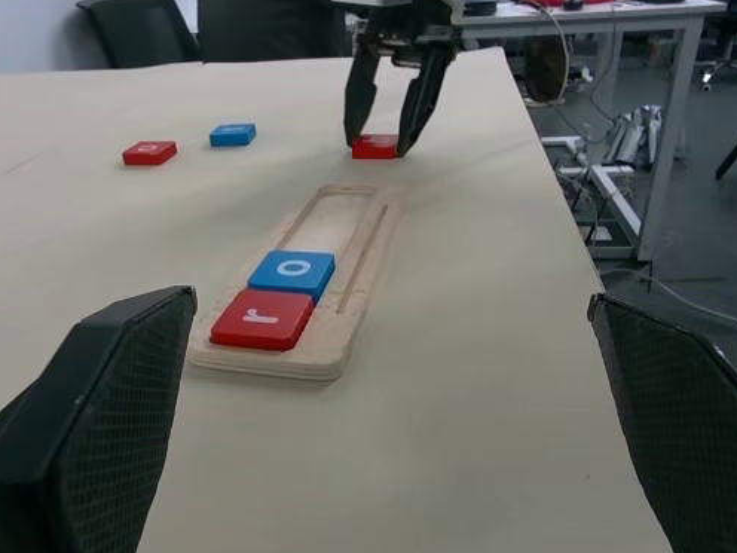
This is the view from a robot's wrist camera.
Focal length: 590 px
The surface at (318, 171) is how far from the camera?
Answer:
Roughly 0.368 m.
Which would the camera see as farther away: the surface at (364, 170) or the surface at (654, 174)?
Answer:
The surface at (654, 174).
Tell me the distance from the camera to the surface at (407, 202).
Answer:
Roughly 0.315 m.
So which is further, the surface at (155, 153) or the surface at (269, 9)?
Answer:
The surface at (269, 9).
Find the distance between the surface at (222, 274) and the camera.
Answer:
Roughly 0.255 m.
